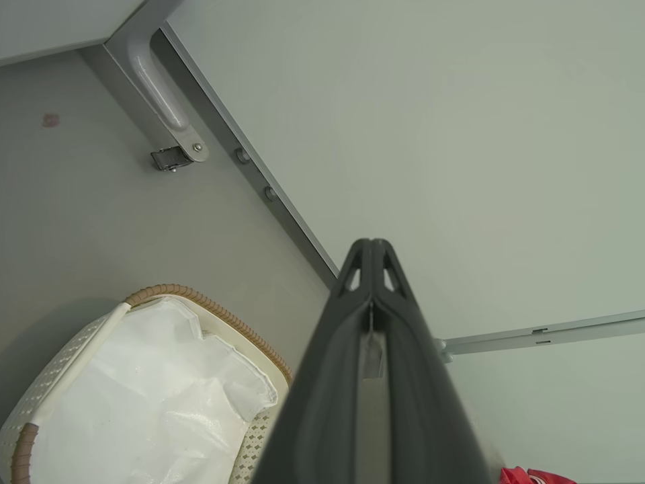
Which has more distance from the camera: the basket at pixel x=213, y=310 or point x=502, y=347? -> point x=502, y=347
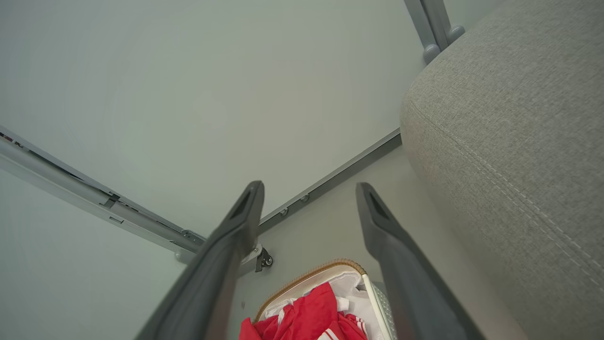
Which has more distance from the camera: point x=354, y=232 or the basket at pixel x=306, y=278? -> point x=354, y=232
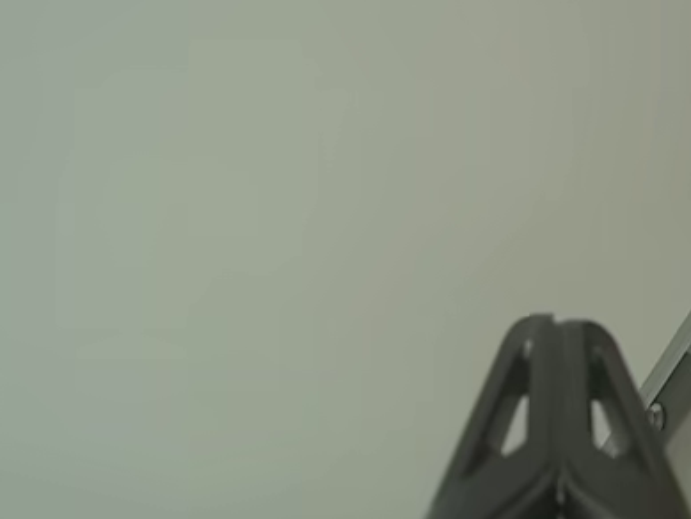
Which has more distance from the camera: point x=89, y=143 or point x=556, y=498? -> point x=89, y=143
